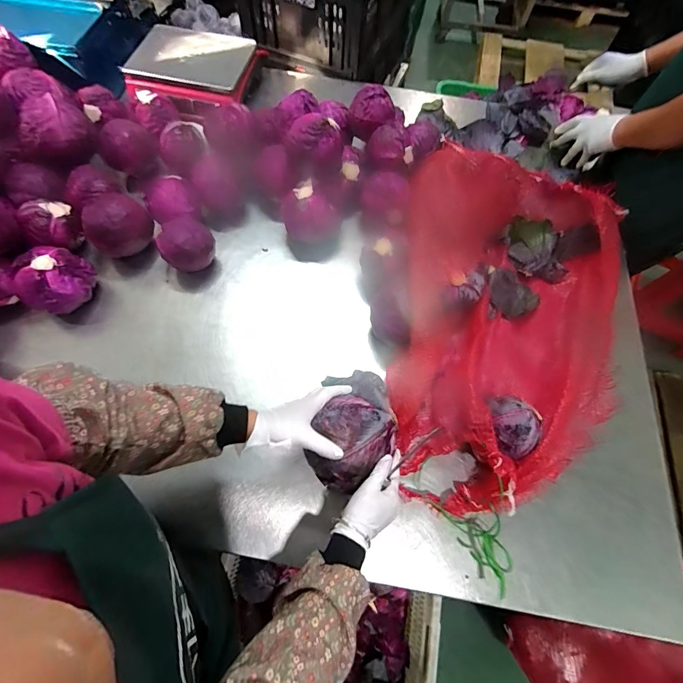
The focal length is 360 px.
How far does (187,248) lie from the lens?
70.7 centimetres

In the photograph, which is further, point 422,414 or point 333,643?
point 422,414

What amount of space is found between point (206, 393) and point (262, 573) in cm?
87.9

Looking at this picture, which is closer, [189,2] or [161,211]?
[161,211]

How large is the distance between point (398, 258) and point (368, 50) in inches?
35.64

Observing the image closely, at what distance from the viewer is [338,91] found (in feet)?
3.72

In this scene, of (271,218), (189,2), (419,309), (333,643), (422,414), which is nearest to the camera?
(333,643)

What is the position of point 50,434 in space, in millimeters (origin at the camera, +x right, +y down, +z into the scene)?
(-221, 71, 271)

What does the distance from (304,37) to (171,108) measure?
51.3 cm

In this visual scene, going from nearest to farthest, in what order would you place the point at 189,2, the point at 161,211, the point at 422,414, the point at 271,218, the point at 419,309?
the point at 419,309
the point at 422,414
the point at 161,211
the point at 271,218
the point at 189,2

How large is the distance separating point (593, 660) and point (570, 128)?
55.99 inches

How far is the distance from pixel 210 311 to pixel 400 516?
0.55m

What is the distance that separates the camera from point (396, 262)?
0.69 metres

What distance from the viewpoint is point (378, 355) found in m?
0.71

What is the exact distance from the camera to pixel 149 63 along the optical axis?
0.94 metres

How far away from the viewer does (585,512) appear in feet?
2.06

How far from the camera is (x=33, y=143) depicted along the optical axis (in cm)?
75.3

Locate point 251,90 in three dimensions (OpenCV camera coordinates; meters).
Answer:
(-0.268, -0.746, 1.060)

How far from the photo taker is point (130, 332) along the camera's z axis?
737 millimetres

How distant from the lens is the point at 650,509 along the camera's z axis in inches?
23.23

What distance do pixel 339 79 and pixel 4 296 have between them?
1084 millimetres

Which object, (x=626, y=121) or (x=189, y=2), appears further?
(x=189, y=2)

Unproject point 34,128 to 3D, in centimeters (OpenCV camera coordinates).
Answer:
(-63.1, -43.8, 73.3)
